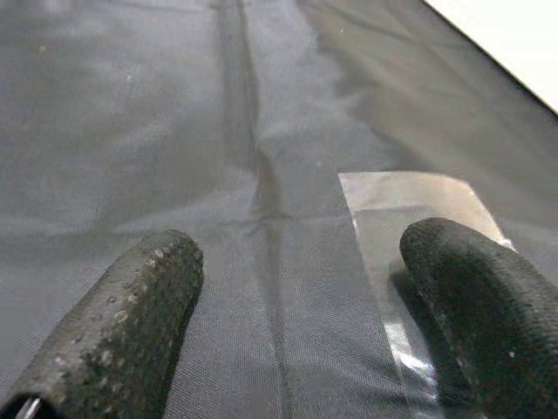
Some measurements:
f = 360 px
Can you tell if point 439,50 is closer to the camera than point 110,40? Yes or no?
No
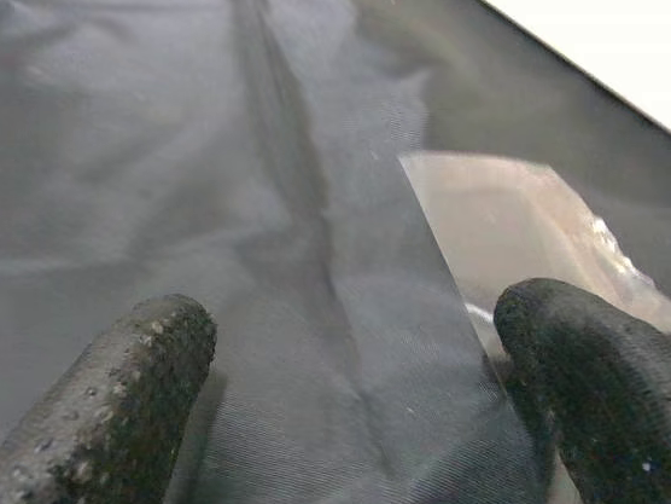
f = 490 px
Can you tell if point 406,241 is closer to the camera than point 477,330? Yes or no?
No
